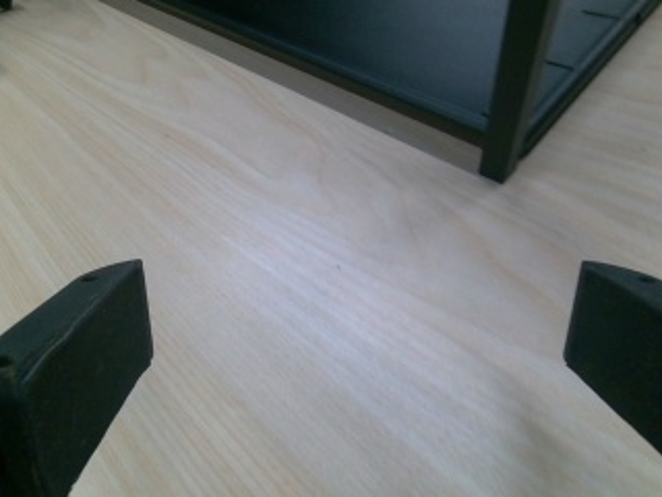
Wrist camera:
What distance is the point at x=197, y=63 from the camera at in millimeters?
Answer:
approx. 270 mm
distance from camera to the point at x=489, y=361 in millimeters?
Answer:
approx. 146 mm
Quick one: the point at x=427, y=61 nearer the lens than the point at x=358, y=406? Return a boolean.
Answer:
false
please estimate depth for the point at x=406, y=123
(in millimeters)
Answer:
approx. 218 mm
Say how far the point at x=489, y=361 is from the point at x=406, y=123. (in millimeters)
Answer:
approx. 121 mm
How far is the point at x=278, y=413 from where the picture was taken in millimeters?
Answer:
approx. 144 mm
